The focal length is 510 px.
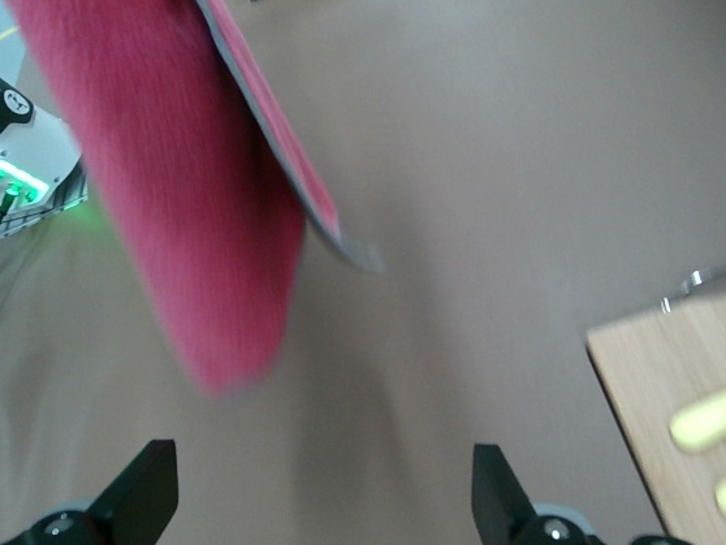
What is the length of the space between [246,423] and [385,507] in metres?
0.161

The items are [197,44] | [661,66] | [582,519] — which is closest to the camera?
[197,44]

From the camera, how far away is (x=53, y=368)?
2.053ft

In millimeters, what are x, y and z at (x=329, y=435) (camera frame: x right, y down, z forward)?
(-30, 146, 453)

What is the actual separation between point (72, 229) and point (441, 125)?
56.0cm

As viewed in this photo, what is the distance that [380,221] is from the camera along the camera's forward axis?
0.536 meters

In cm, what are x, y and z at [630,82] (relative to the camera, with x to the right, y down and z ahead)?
(26.8, -19.0, 50.0)

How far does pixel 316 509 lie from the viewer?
42.8 cm

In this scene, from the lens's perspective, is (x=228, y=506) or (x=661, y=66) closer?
(x=228, y=506)

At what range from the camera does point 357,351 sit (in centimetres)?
47.9

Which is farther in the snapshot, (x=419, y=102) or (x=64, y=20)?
(x=419, y=102)

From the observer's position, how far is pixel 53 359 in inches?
24.92

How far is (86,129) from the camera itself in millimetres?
221

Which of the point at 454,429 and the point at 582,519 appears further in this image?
the point at 454,429

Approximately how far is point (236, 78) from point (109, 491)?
18.6 centimetres

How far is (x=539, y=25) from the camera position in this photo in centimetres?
57.8

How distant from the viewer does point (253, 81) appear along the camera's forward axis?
239 mm

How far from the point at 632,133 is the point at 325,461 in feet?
1.368

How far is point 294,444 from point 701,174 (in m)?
0.432

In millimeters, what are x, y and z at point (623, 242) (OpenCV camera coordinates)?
(225, -26, 433)

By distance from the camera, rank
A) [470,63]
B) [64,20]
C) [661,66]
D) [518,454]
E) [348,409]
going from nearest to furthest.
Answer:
[64,20] → [518,454] → [348,409] → [661,66] → [470,63]

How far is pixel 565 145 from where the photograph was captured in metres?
0.496

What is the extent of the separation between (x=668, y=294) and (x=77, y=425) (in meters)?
0.616
